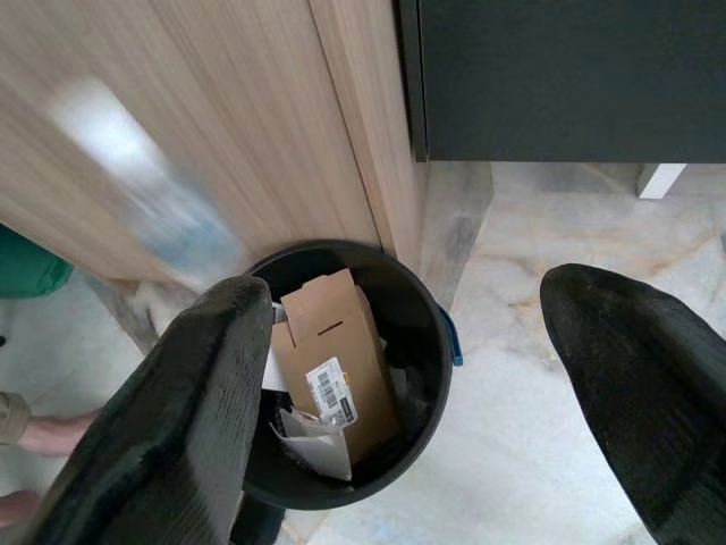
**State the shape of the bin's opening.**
The bin's opening is round.

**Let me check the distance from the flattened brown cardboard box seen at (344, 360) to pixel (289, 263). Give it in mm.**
Around 150mm.

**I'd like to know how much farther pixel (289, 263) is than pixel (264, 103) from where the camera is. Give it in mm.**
Pixel (289, 263) sits 242mm further back.

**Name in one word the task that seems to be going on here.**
Disposal

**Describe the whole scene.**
Two dark gripper fingers reach in over a pale, marble-patterned floor, with a black bin holding cardboard and other scraps between them. A light wood-grain panel and a dark panel stand along the top, and a blurry, pale object appears in front of the wood. Part of a person and something green are visible at the left edge.

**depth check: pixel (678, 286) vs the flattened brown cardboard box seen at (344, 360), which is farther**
Pixel (678, 286) is further.

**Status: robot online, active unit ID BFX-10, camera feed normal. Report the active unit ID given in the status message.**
The active unit ID is BFX-10.

